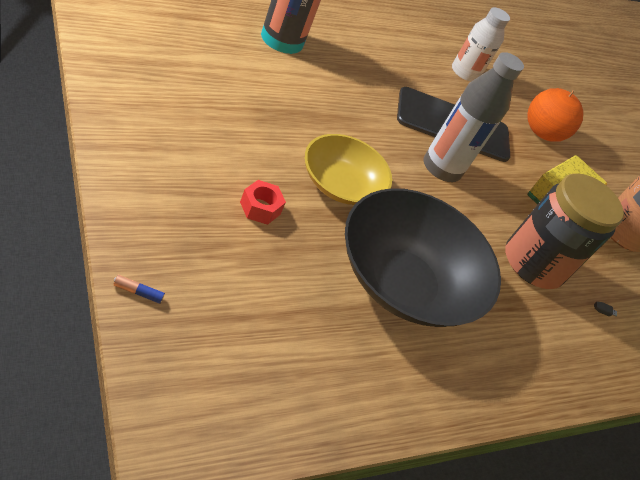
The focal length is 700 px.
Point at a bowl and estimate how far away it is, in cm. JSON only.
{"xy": [421, 258], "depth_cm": 75.8}
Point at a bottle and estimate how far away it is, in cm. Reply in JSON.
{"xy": [481, 45], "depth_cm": 97.9}
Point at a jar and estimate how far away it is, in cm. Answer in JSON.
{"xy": [564, 231], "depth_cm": 72.8}
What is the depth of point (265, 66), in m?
0.886
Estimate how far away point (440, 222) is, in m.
0.763
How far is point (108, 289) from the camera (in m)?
0.614
